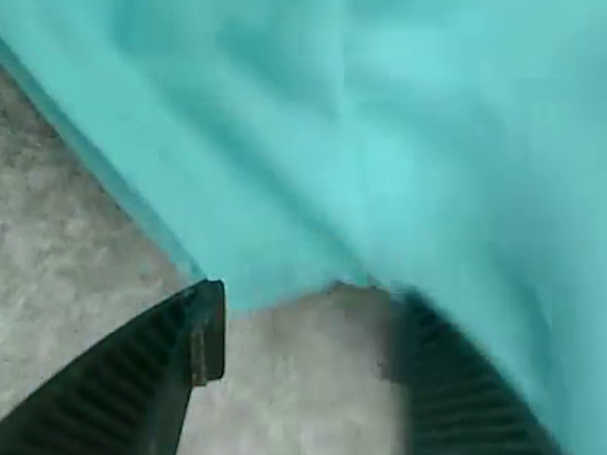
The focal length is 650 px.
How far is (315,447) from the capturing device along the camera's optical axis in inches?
7.96

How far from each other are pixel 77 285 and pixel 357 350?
79mm

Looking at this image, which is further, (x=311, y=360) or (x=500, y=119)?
(x=311, y=360)

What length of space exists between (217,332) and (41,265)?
71 mm

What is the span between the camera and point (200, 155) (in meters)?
0.146

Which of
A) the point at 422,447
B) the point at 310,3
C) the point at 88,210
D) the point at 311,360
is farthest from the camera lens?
the point at 311,360

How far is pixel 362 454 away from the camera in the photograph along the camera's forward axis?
0.204 m

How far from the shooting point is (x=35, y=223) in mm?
162

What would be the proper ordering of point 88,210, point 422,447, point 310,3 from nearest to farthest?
point 422,447 → point 310,3 → point 88,210

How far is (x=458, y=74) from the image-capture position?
140 millimetres

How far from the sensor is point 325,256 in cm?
15.7

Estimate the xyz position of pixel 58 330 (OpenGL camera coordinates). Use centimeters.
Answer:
(-6.8, -2.8, -17.8)

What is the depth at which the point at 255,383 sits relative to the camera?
19.0 centimetres

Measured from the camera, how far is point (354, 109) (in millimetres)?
141

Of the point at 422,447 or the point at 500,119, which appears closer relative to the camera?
the point at 422,447

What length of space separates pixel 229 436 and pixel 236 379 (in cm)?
2.2

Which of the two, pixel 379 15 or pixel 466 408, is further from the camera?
pixel 379 15

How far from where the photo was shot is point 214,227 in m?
0.153

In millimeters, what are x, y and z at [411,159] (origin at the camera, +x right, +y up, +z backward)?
(24, 15, -148)

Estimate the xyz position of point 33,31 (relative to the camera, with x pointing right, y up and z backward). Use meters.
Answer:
(-0.058, 0.042, -0.136)

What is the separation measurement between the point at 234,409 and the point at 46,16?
12.0cm

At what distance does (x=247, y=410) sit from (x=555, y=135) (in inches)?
4.49
